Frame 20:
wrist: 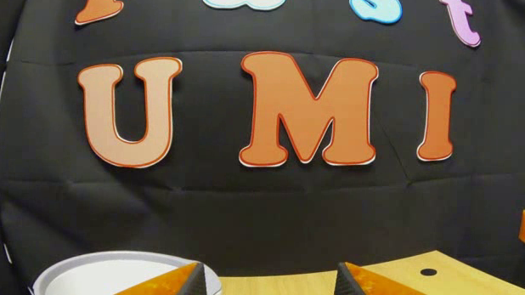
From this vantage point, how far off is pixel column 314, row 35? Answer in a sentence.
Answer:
The depth is 20.6 inches.
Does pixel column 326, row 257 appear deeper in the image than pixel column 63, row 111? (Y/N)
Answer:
Y
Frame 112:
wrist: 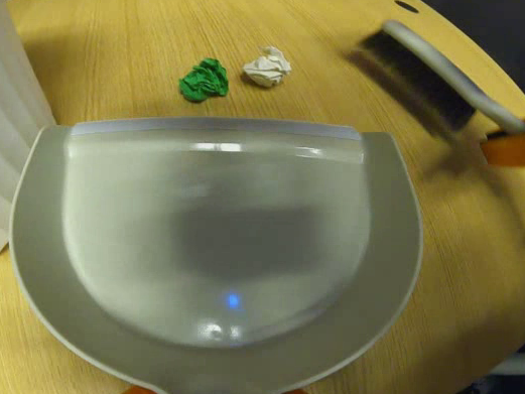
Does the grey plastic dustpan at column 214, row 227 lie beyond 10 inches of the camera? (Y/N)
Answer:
N
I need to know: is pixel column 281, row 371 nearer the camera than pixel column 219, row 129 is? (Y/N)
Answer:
Y
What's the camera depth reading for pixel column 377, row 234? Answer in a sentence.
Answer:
That's 5.9 inches.
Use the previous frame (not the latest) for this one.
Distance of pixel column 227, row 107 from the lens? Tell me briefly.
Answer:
About 20.6 inches.
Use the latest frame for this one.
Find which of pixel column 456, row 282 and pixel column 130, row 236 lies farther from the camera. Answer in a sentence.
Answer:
It would be pixel column 456, row 282.
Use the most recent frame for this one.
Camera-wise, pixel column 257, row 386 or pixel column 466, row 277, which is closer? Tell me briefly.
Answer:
pixel column 257, row 386
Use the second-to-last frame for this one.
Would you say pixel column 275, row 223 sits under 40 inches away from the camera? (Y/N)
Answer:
Y
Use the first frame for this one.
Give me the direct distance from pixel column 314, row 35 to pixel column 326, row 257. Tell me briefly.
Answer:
Somewhere around 22.8 inches.
